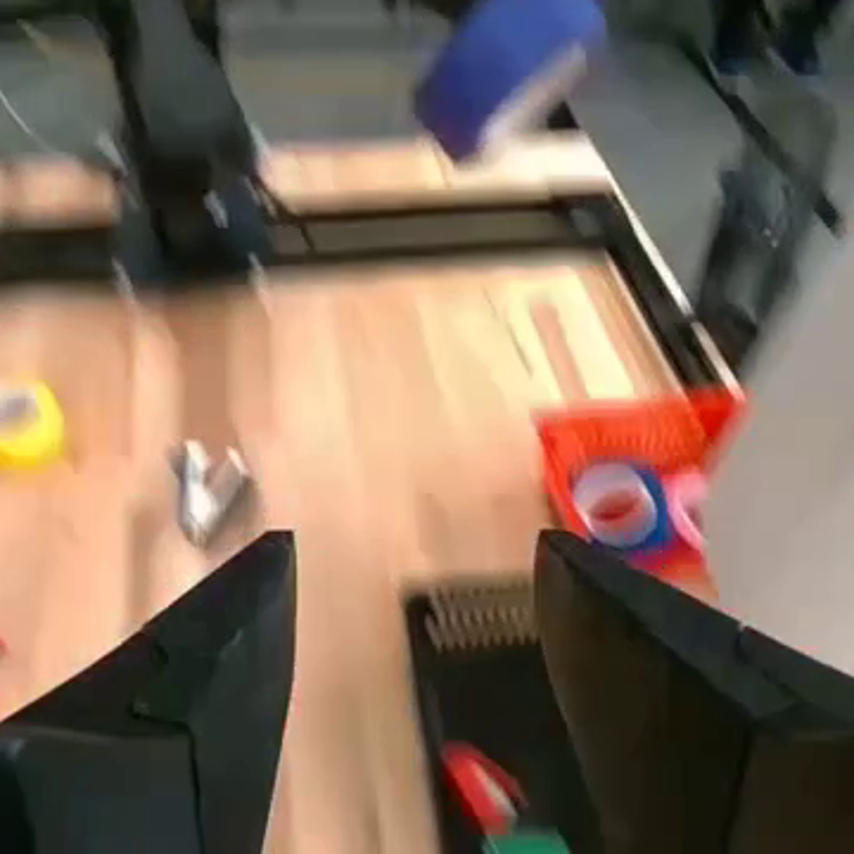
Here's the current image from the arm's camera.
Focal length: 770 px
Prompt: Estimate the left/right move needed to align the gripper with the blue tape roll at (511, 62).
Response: Right: 4.0 centimetres

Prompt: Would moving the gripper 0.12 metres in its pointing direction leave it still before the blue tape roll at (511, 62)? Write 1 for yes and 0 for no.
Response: 1

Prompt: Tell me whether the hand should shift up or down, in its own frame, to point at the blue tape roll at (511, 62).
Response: Up

